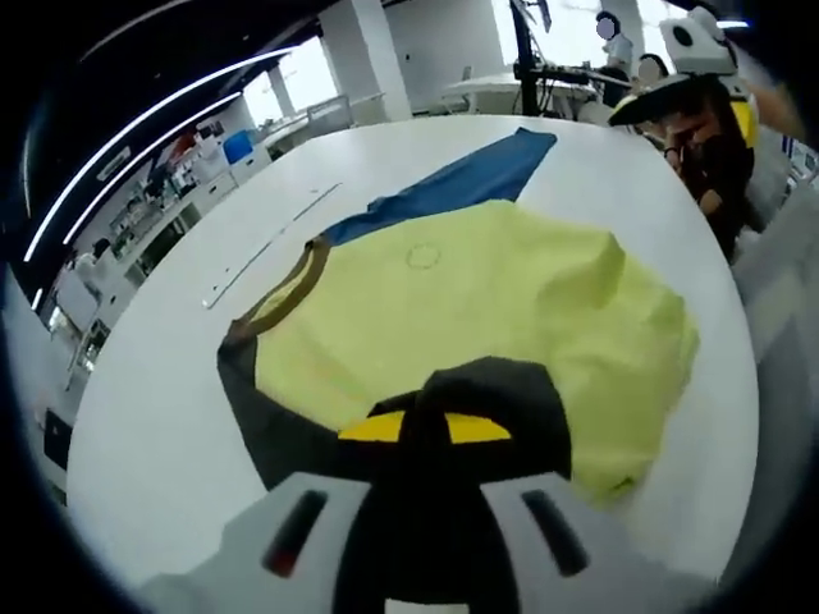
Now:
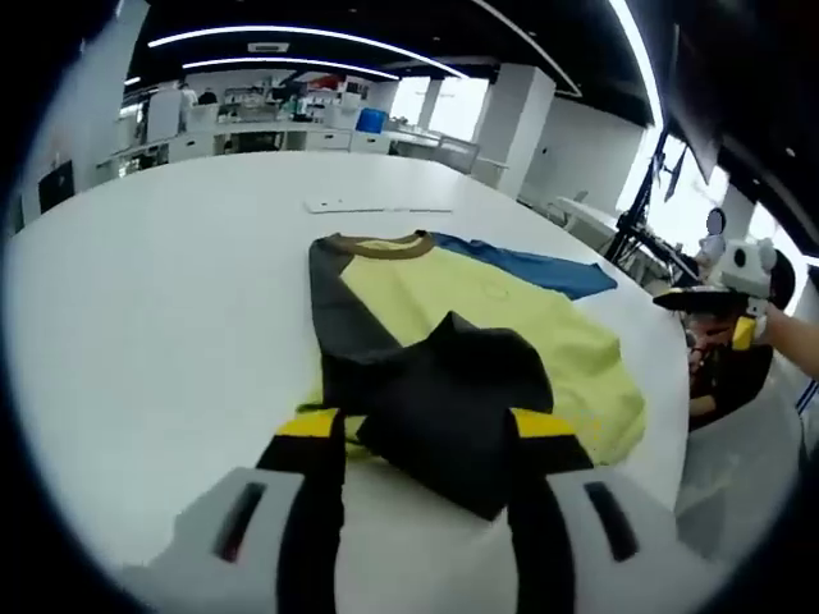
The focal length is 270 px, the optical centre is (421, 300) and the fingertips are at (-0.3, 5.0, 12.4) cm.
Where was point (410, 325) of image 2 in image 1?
[336, 396]
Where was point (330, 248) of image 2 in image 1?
[232, 352]
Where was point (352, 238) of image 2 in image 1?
[247, 316]
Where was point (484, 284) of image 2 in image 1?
[406, 253]
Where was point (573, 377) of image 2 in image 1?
[579, 332]
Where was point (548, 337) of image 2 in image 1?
[519, 280]
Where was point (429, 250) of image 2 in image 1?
[326, 260]
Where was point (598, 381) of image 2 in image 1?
[612, 310]
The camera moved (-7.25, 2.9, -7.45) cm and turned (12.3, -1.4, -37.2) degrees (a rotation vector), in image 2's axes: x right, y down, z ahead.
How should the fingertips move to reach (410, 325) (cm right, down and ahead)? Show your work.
In image 1: (336, 396)
Lens distortion: small
Without the rotation = (336, 396) rotated by (-12.3, 1.4, 37.2) degrees = (274, 384)
Disparity in x = 274 - 410 = -136 px
Pixels from centre = 274 - 421 = -147 px
Depth = (focal length * move right - pixels from centre * move ahead) / disparity = (270 * (-7.25) - (-147) * (-7.45)) / (-136) = (-1957.5 - 1095.15) / (-136) = -3052.65 / (-136) = 22.4 cm
Right of the camera = (x - centre x) * depth / focal length = (410 - 421) * 22.4 / 270 = -0.9 cm
Down from the camera = (y - centre y) * depth / focal length = (325 - 300) * 22.4 / 270 = 2.1 cm
Offset = (right, down, depth) - fingertips = (-0.9, 2.1, 22.4) - (-0.3, 5.0, 12.4) = (-0.6, -2.9, 10.0) cm
Would closing now pinch that exact spot? no
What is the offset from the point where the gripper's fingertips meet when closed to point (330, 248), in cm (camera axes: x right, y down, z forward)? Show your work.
In image 1: (232, 352)
Lens distortion: too large to triangulate
Depth: about 27.9 cm
Right of the camera: about -9.9 cm
Down from the camera: about -5.7 cm
Offset = (right, down, depth) - fingertips = (-9.9, -5.7, 27.9) - (-0.3, 5.0, 12.4) = (-9.6, -10.7, 15.5) cm
Would closing now pinch that exact spot? no
